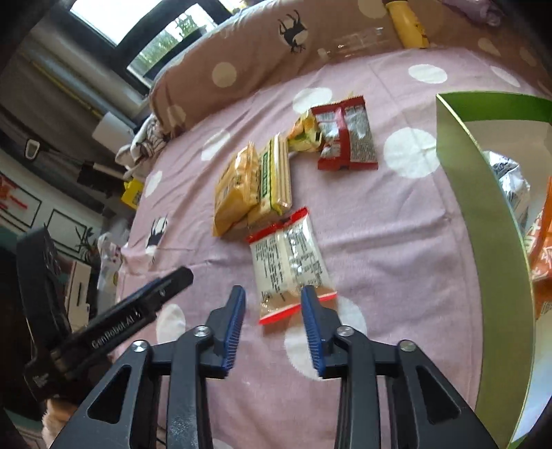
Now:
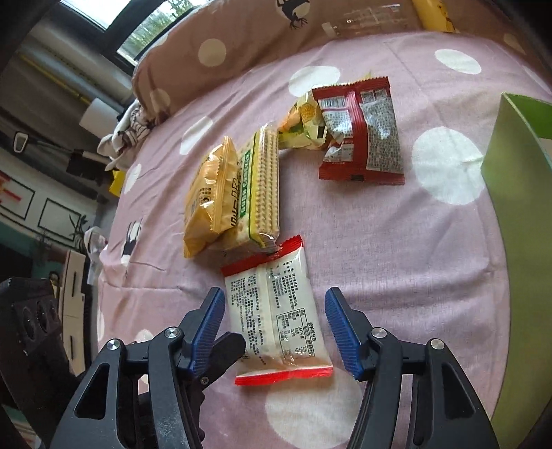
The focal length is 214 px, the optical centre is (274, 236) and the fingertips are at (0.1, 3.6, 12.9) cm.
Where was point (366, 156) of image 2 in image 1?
[350, 152]
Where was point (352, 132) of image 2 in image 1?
[339, 136]
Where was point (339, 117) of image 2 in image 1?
[330, 126]
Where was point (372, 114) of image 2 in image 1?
[352, 123]
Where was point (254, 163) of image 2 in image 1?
[272, 159]
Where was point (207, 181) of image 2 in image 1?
[237, 171]
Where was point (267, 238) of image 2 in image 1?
[284, 207]
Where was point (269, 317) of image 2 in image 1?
[287, 262]
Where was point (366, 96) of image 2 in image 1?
[349, 110]
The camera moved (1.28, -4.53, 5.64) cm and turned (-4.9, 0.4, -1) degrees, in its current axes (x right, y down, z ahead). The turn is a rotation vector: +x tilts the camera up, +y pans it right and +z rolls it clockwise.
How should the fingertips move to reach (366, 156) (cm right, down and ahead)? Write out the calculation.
In image 1: (350, 152)
Lens distortion: too large to triangulate
Depth by eye ≈ 13.3 cm
Right of the camera ≈ 6.5 cm
Down from the camera ≈ -5.6 cm
From the fingertips = (right, down, depth) - fingertips = (6.5, -5.6, 13.3) - (0.1, 3.6, 12.9) = (6.4, -9.2, 0.4) cm
Would the fingertips close on that exact spot? no
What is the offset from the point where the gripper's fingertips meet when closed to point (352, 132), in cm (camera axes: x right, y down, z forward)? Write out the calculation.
In image 1: (339, 136)
Lens distortion: too large to triangulate
Depth by eye ≈ 12.7 cm
Right of the camera ≈ 5.3 cm
Down from the camera ≈ -7.1 cm
From the fingertips = (right, down, depth) - fingertips = (5.3, -7.1, 12.7) - (0.1, 3.6, 12.9) = (5.2, -10.7, -0.2) cm
Would the fingertips close on that exact spot? no
